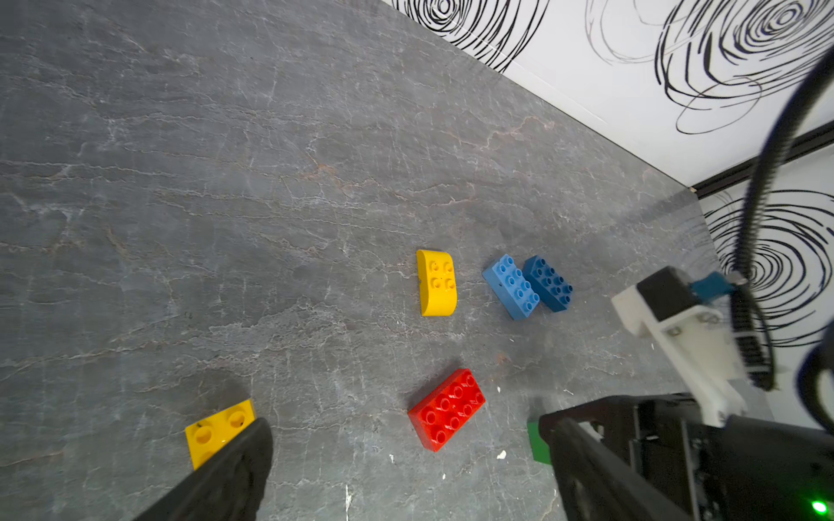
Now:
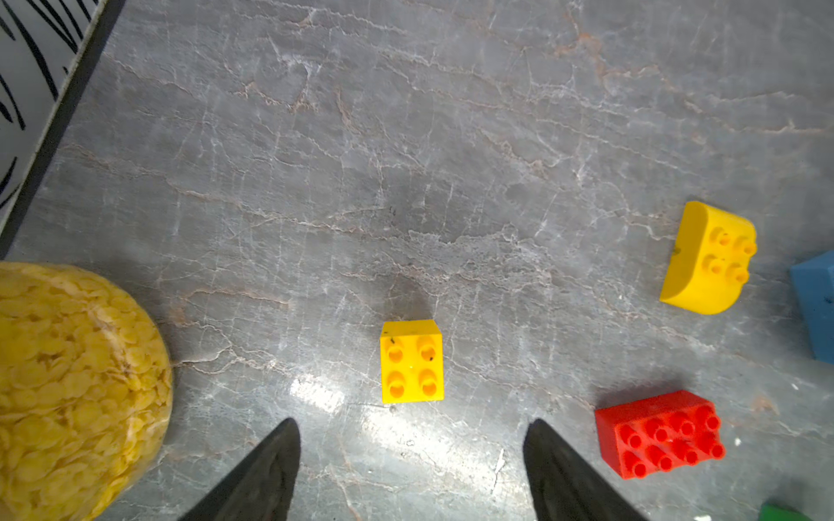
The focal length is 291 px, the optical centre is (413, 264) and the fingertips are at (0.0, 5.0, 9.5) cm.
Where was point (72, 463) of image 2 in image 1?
out of view
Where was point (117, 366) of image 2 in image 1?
out of view
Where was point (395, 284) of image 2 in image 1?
[204, 380]
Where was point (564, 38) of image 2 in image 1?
[308, 168]
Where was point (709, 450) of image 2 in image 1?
[475, 399]
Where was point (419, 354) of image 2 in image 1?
[228, 425]
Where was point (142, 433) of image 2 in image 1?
out of view
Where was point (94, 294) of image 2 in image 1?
out of view
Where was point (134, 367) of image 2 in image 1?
out of view
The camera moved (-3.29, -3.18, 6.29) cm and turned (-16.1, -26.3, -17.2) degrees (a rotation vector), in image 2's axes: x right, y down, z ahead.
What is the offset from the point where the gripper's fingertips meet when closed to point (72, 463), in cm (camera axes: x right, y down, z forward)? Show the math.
Same point in image 1: out of view, so can't triangulate
Estimated depth ≈ 12.4 cm
Right of the camera ≈ -14.6 cm
Down from the camera ≈ 8.0 cm
Offset = (right, down, depth) − fingertips = (-14.6, 8.0, 12.4) − (0.0, 5.0, 9.5) = (-14.6, 3.0, 2.9) cm
Between the fingers? no
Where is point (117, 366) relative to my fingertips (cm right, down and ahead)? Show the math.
Same point in image 1: out of view, so can't triangulate
Estimated depth ≈ 14.2 cm
Right of the camera ≈ -14.5 cm
Down from the camera ≈ 4.7 cm
Offset = (right, down, depth) − fingertips = (-14.5, 4.7, 14.2) − (0.0, 5.0, 9.5) = (-14.5, -0.3, 4.7) cm
Between the fingers? no
